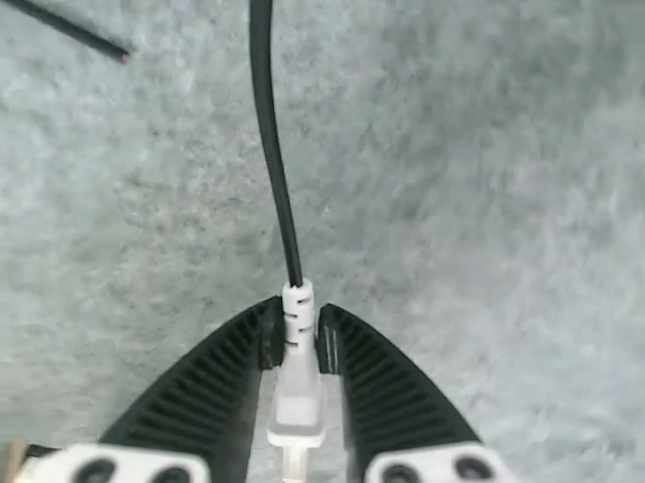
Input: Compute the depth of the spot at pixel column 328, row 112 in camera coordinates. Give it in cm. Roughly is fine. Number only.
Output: 16
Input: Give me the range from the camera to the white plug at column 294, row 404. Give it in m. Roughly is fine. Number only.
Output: 0.13
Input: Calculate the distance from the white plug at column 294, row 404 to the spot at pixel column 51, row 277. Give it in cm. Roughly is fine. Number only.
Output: 14
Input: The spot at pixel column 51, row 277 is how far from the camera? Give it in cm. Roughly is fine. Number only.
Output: 20
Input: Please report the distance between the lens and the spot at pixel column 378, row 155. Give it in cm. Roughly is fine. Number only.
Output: 17
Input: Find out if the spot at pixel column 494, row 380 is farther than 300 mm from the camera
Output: no
